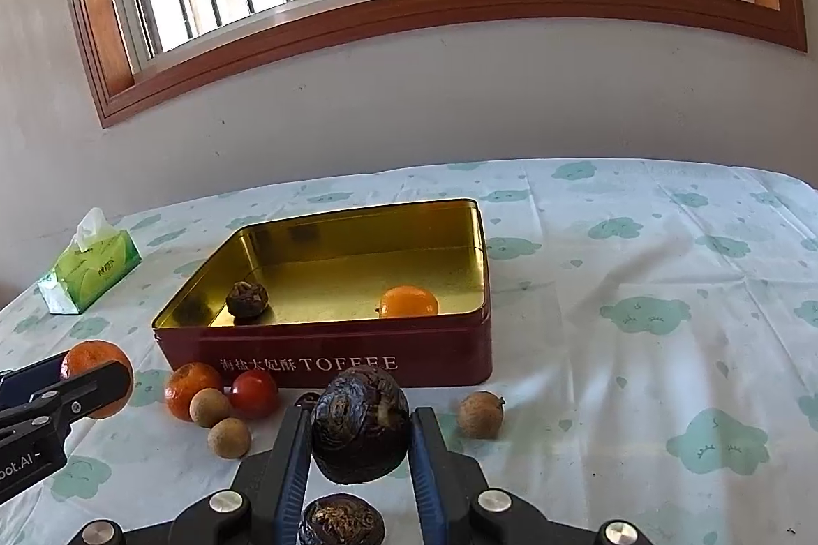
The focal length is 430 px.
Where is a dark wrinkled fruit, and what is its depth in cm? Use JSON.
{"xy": [360, 434], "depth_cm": 11.2}
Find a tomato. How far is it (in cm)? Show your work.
Position in the image: (254, 396)
Edge pixels: (245, 371), (261, 419)
Apparent size = sqrt((261 - 245)^2 + (419 - 371)^2) = 51 px
Real size ≈ 3.2 cm
Depth = focal length * real size / apparent size = 430 * 3.2 / 51 = 27.0 cm
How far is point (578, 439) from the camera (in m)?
0.201
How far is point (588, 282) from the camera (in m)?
0.310
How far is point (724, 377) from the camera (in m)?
0.195
